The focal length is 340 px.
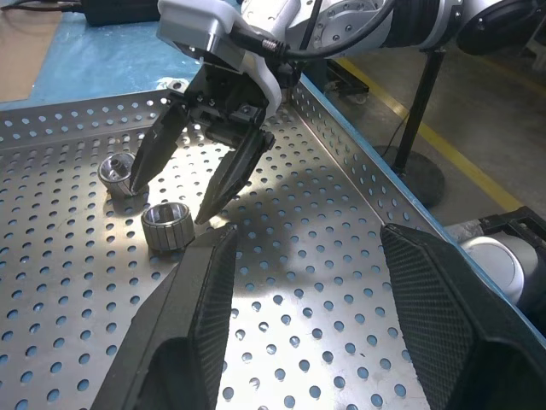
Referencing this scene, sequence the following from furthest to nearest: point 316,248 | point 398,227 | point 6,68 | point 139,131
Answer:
point 6,68
point 139,131
point 316,248
point 398,227

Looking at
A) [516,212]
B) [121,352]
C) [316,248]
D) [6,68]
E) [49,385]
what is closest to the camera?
[121,352]

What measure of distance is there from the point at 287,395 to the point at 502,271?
0.885ft

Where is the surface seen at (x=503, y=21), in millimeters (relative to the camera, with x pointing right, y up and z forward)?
(191, 156, 272)

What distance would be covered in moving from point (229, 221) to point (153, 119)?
6.60 inches

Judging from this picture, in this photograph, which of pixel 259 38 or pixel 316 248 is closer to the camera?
pixel 259 38

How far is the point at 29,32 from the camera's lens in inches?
21.76

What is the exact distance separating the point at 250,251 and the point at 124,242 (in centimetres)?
9.5

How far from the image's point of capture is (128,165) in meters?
0.280

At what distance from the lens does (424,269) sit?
0.253 feet

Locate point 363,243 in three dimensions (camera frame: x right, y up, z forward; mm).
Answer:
(67, -25, 250)

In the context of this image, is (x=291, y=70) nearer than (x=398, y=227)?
No

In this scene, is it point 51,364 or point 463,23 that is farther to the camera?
point 463,23

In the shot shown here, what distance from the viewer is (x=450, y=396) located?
6.6 cm

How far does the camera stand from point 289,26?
0.814 ft

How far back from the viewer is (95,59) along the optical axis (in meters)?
0.478

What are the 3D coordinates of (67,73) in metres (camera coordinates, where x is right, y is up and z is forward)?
(-0.279, 0.185, 0.446)

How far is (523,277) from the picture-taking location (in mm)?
318

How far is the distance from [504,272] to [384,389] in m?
0.228

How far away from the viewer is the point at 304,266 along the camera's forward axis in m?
0.234

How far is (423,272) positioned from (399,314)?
0.021 m

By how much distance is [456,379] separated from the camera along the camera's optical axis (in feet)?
0.209

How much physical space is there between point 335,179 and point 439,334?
239mm
